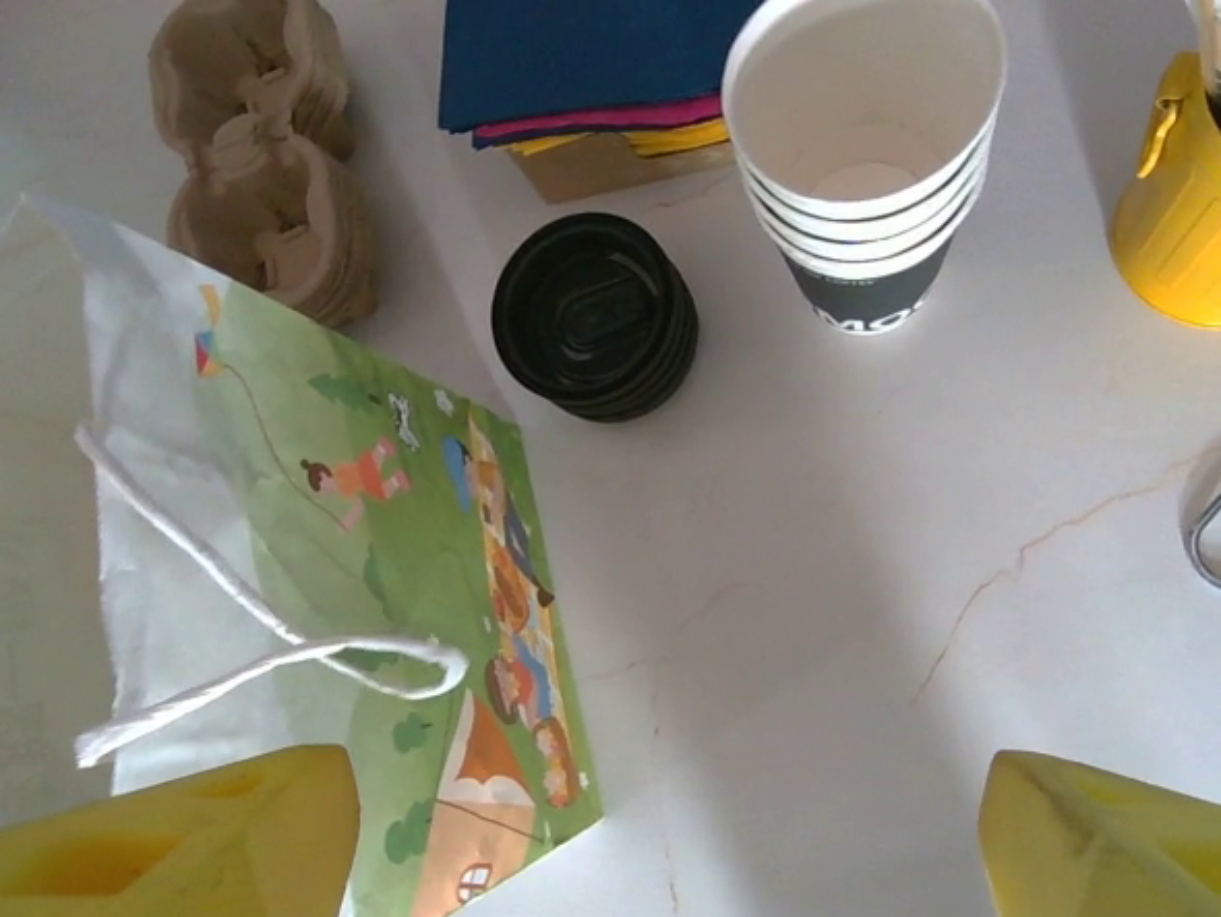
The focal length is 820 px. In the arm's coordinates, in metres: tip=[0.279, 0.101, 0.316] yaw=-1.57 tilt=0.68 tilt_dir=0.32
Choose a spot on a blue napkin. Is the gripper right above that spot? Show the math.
Blue napkin: pixel (518, 56)
Where the gripper would land: (824, 679)
Offset right in the picture ≈ -0.133 m
Offset up in the picture ≈ 0.297 m
Picture right, in the arm's axes = (cos(yaw), sin(yaw)) = (cos(-1.57), sin(-1.57)) = (0.001, -1.000)
Picture up, in the arm's axes = (-sin(yaw), cos(yaw)) = (1.000, 0.001)
Move = offset right · picture right + offset up · picture up = -0.133 · (0.001, -1.000) + 0.297 · (1.000, 0.001) = (0.297, 0.133) m
Target = tip + move = (0.279, 0.101) + (0.297, 0.133) = (0.576, 0.234) m
Length of the move = √(0.297² + 0.133²) = 0.325 m
Lined up (within 0.02 m)? 0.325 ≥ 0.02, so no
